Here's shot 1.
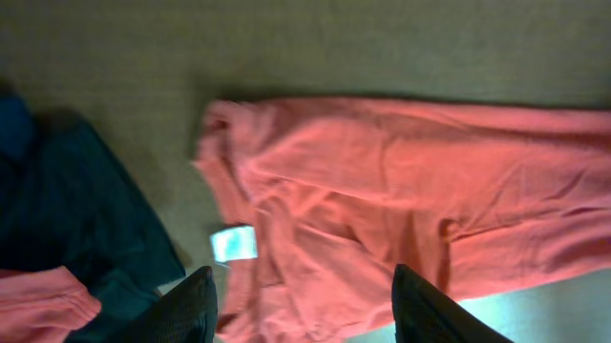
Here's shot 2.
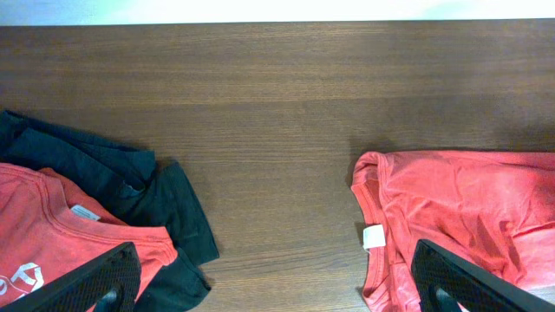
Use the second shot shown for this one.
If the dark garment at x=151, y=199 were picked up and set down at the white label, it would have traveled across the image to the right.
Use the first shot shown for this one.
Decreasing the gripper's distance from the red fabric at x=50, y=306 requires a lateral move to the left.
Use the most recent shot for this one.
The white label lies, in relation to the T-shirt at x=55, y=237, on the right side of it in the image.
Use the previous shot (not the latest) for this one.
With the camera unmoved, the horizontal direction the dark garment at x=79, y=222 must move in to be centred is right.
